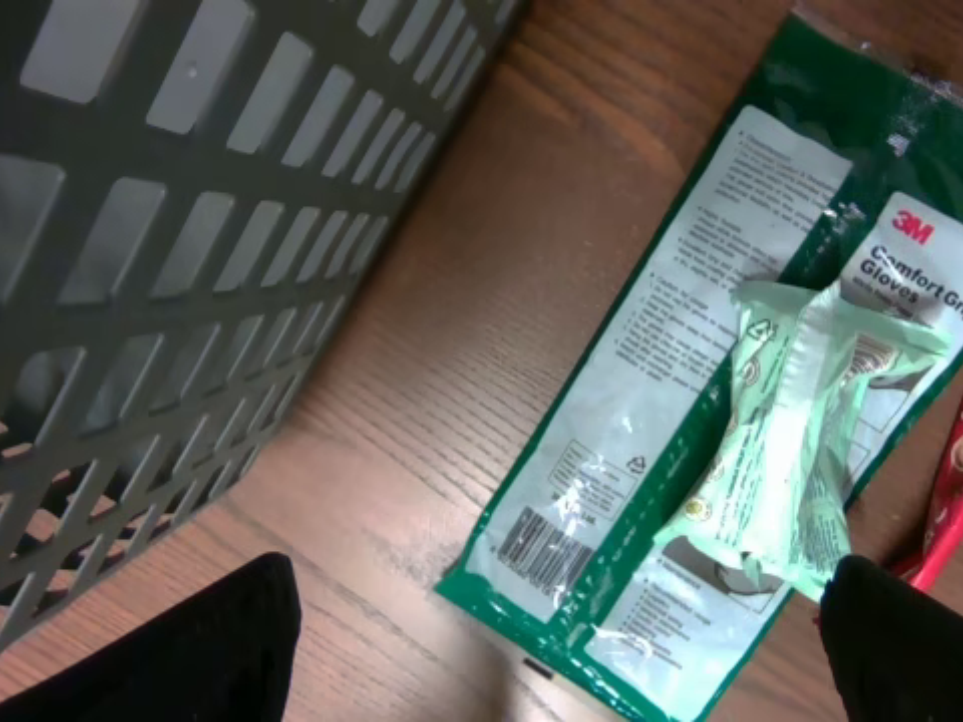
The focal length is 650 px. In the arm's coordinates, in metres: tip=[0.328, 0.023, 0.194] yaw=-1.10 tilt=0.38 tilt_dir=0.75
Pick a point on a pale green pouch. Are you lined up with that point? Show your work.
Pale green pouch: pixel (819, 347)
Where the gripper would land: (599, 400)
Offset right in the picture ≈ 0.081 m
Offset up in the picture ≈ 0.026 m
Picture right, in the arm's axes = (cos(yaw), sin(yaw)) = (cos(-1.10), sin(-1.10)) = (0.454, -0.891)
Picture up, in the arm's axes = (-sin(yaw), cos(yaw)) = (0.891, 0.454)
Move = offset right * picture right + offset up * picture up = 0.081 * (0.454, -0.891) + 0.026 * (0.891, 0.454) = (0.060, -0.060) m
Goal = tip + move = (0.328, 0.023) + (0.060, -0.060) = (0.388, -0.037) m
Length of the move = sqrt(0.060^2 + (-0.060)^2) = 0.085 m
Lined up (within 0.02 m)? 0.085 >= 0.02, so no
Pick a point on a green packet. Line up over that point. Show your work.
Green packet: pixel (877, 187)
Where the gripper would land: (599, 400)
Offset right in the picture ≈ 0.111 m
Offset up in the picture ≈ 0.090 m
Picture right, in the arm's axes = (cos(yaw), sin(yaw)) = (cos(-1.10), sin(-1.10)) = (0.454, -0.891)
Picture up, in the arm's axes = (-sin(yaw), cos(yaw)) = (0.891, 0.454)
Move = offset right * picture right + offset up * picture up = 0.111 * (0.454, -0.891) + 0.090 * (0.891, 0.454) = (0.131, -0.058) m
Goal = tip + move = (0.328, 0.023) + (0.131, -0.058) = (0.459, -0.035) m
Length of the move = sqrt(0.131^2 + (-0.058)^2) = 0.143 m
Already lined up (within 0.02 m)? 0.143 >= 0.02, so no
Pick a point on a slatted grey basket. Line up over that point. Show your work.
Slatted grey basket: pixel (173, 149)
Where the gripper would land: (599, 400)
Offset right in the picture ≈ -0.069 m
Offset up in the picture ≈ 0.069 m
Picture right, in the arm's axes = (cos(yaw), sin(yaw)) = (cos(-1.10), sin(-1.10)) = (0.454, -0.891)
Picture up, in the arm's axes = (-sin(yaw), cos(yaw)) = (0.891, 0.454)
Move = offset right * picture right + offset up * picture up = -0.069 * (0.454, -0.891) + 0.069 * (0.891, 0.454) = (0.030, 0.093) m
Goal = tip + move = (0.328, 0.023) + (0.030, 0.093) = (0.358, 0.116) m
Length of the move = sqrt(0.030^2 + 0.093^2) = 0.098 m
Already lined up (within 0.02 m)? 0.098 >= 0.02, so no
